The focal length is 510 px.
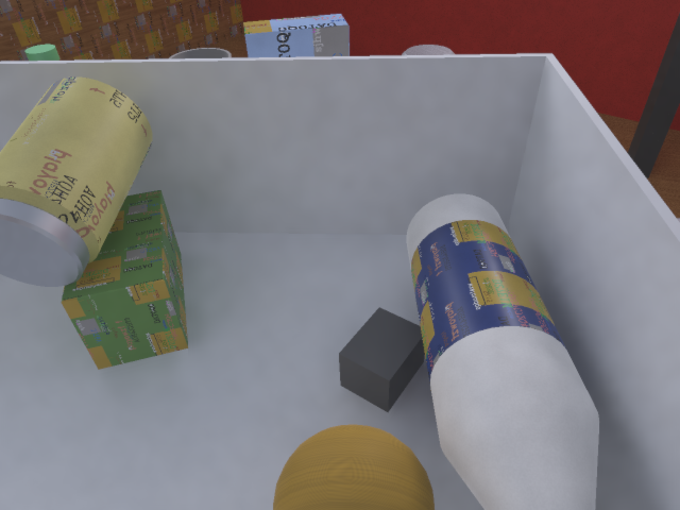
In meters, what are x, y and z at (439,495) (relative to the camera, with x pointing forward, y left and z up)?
(0.295, -0.058, -0.141)

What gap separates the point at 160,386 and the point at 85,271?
9.6 centimetres

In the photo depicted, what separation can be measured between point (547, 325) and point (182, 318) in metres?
0.26

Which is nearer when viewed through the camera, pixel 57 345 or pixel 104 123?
pixel 104 123

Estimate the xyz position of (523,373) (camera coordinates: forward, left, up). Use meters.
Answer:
(0.229, -0.083, -0.054)

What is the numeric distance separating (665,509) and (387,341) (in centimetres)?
17.2

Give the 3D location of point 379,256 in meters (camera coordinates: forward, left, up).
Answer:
(0.461, -0.036, -0.001)

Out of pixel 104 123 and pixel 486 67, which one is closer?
pixel 104 123

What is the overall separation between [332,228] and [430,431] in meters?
0.22

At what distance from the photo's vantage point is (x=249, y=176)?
45.4 cm

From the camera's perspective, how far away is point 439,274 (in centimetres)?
31.3

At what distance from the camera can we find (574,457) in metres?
0.21

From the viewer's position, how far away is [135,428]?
1.102 ft

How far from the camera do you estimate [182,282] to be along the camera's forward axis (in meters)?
0.44

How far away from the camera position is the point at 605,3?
2.32m

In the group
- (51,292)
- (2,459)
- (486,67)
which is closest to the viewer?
(2,459)

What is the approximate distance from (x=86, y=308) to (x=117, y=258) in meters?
0.04

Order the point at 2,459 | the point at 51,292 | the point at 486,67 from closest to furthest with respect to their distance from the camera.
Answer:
1. the point at 2,459
2. the point at 486,67
3. the point at 51,292

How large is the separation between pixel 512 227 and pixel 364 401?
0.22 meters

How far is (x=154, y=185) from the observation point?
0.47m

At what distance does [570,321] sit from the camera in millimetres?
319

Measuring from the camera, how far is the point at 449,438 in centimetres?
23.9

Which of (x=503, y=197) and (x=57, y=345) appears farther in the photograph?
(x=503, y=197)
